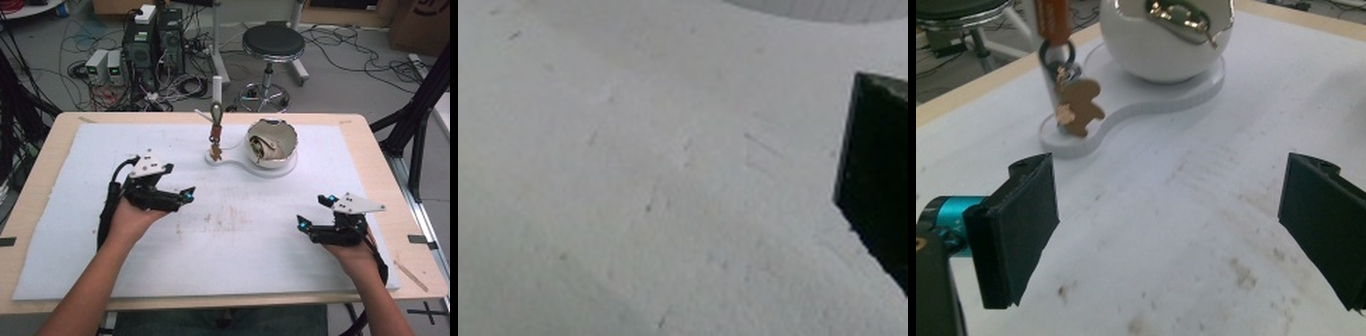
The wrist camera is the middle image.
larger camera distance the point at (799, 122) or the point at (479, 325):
point at (799, 122)
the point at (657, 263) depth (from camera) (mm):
158
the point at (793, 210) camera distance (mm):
178
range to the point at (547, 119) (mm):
181
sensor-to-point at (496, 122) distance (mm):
176
